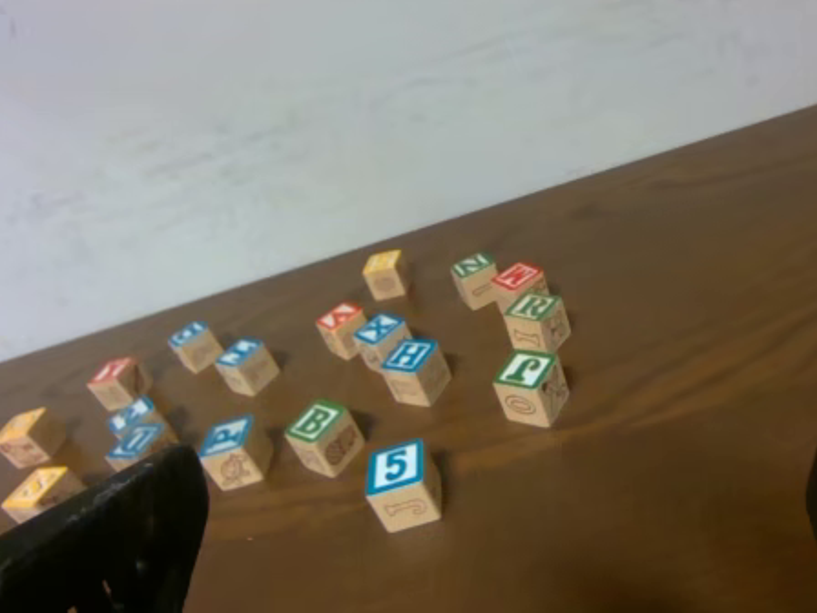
<question>How far does the hand need to go straight ahead to be even with the cube @ (529, 382) in millimeters?</question>
<answer>201 mm</answer>
<question>Question for the scene: gripper goes 70 mm ahead in its facing direction — is the block @ (403, 486) still beyond it?</question>
<answer>yes</answer>
<question>If I wanted my jaws lined up with the block @ (403, 486), how far would I slide sideways in millimeters?</question>
<answer>left: 47 mm</answer>
<question>Looking at the gripper, is the cube @ (529, 382) off to its left or its right?</question>
<answer>right</answer>
